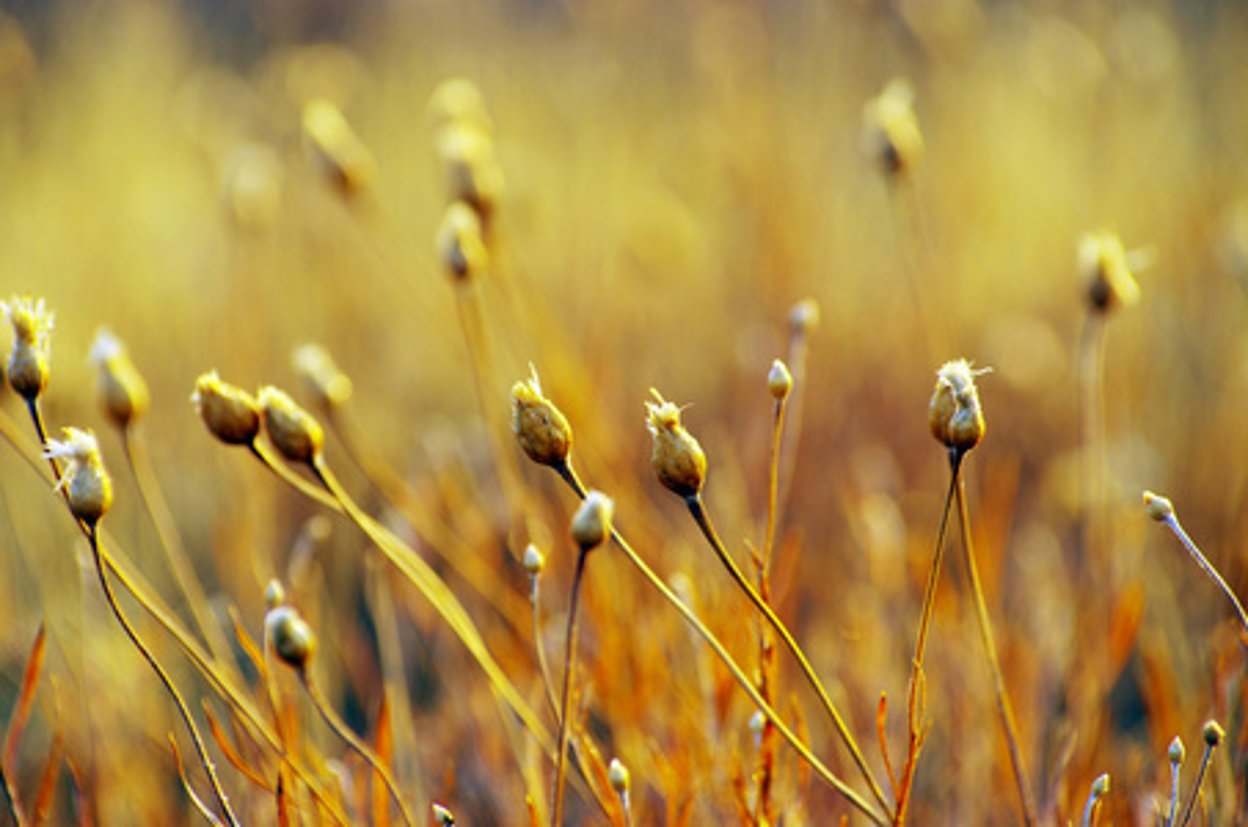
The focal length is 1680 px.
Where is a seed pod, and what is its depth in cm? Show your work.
Position in the image: (673, 450)
Edge pixels: (651, 390), (692, 494)
Apparent span = sqrt((692 - 651)^2 + (494 - 390)^2) = 112 px
Real span: about 1.6 cm
Depth = focal length * real span / apparent span = 1680 * 1.6 / 112 = 24.0 cm
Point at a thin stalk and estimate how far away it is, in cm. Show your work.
Position in the image: (789, 640)
Edge pixels: (690, 497), (885, 809)
Apparent span = sqrt((885 - 690)^2 + (809 - 497)^2) = 368 px
Real span: about 5.2 cm
Depth = focal length * real span / apparent span = 1680 * 5.2 / 368 = 23.7 cm
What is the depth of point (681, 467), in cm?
23.8
